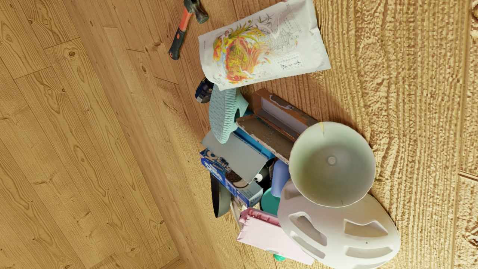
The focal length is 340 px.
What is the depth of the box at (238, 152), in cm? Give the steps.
Opposite edges: (209, 130), (259, 171)
True size ≈ 18.5 cm
Size in pixels = √((259 − 209)² + (171 − 130)²) = 65 px
Distance = focal length × true size ÷ size in pixels = 340 × 18.5 ÷ 65 = 96.8 cm
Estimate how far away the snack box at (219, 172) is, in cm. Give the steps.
Opposite edges: (200, 151), (259, 201)
True size ≈ 22.5 cm
Size in pixels = √((259 − 200)² + (201 − 151)²) = 77 px
Distance = focal length × true size ÷ size in pixels = 340 × 22.5 ÷ 77 = 99.4 cm
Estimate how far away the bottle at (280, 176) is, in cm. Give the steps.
Opposite edges: (282, 161), (278, 197)
True size ≈ 9.6 cm
Size in pixels = √((282 − 278)² + (197 − 161)²) = 36 px
Distance = focal length × true size ÷ size in pixels = 340 × 9.6 ÷ 36 = 90.7 cm
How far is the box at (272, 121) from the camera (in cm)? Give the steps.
Opposite edges: (253, 92), (305, 129)
True size ≈ 15.1 cm
Size in pixels = √((305 − 253)² + (129 − 92)²) = 64 px
Distance = focal length × true size ÷ size in pixels = 340 × 15.1 ÷ 64 = 80.2 cm
